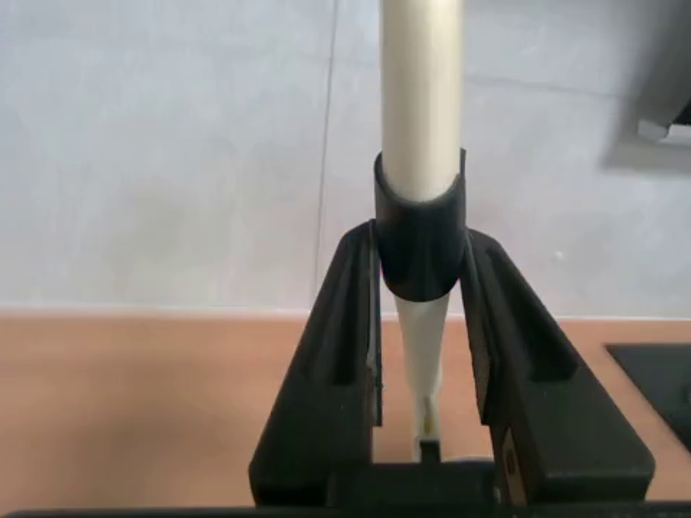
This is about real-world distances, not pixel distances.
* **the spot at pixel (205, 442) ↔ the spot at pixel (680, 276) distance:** 0.90 m
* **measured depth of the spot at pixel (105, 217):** 0.71 m
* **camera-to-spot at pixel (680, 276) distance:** 0.87 m
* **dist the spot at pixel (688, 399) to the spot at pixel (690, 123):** 0.43 m
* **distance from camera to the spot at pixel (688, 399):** 0.70 m
